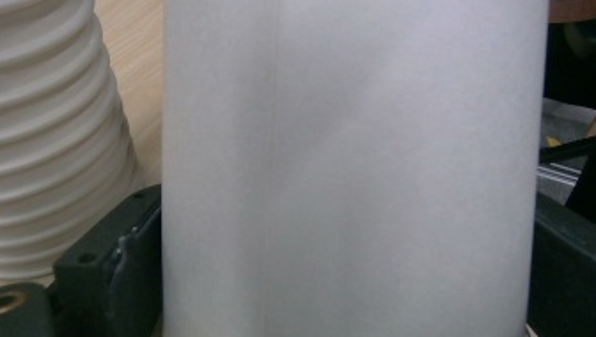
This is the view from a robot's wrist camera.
Figure out the depth difference between the surface at (156, 75) and the closer cup seen at (353, 178) -> 217 mm.
Is the surface at (231, 256) nearer to the point the photo was taken from than the surface at (47, 75)? Write 1 for yes and 0 for no. -> 1
From the viewpoint of this shot, is the surface at (442, 107) under 74 mm away? Write 1 for yes and 0 for no. -> 1
Checking: how far is the cup seen at (353, 178) from the surface at (156, 75)? -> 251 mm.
what is distance of the surface at (70, 155) to the camera -> 137 mm.
What's the distance from my viewpoint to the surface at (94, 265)? -> 63 mm.
How far is the surface at (224, 32) from where the picture was taken? -> 54 mm.
